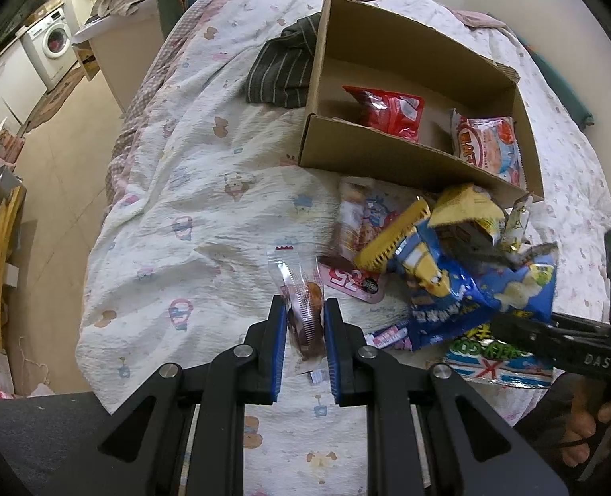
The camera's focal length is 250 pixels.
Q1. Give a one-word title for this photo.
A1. Snacks

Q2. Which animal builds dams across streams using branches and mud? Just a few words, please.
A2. The beaver

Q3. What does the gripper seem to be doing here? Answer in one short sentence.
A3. It seems to be picking up packaged snacks, perhaps to put them in a box.

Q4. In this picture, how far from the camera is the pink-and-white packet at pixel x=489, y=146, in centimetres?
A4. 21.7 cm.

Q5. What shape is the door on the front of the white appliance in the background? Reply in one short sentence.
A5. The door is round.

